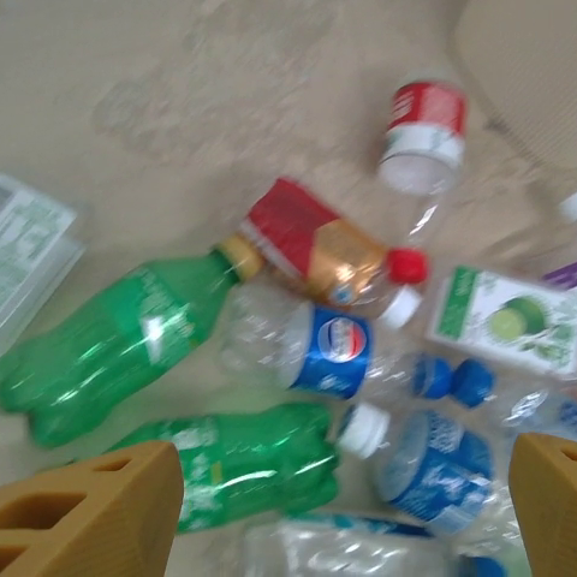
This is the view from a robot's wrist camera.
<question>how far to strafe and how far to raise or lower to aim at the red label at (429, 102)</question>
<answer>Right: 0.067 m and up: 0.041 m</answer>
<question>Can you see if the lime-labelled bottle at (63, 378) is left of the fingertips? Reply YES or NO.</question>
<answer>YES</answer>
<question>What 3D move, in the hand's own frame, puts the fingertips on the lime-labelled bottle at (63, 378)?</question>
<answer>Left: 0.144 m, down: 0.076 m and forward: 0.124 m</answer>
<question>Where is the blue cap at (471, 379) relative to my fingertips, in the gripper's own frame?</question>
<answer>Right: 0.090 m, down: 0.126 m and forward: 0.191 m</answer>
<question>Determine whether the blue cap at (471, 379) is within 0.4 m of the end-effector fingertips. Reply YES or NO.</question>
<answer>YES</answer>
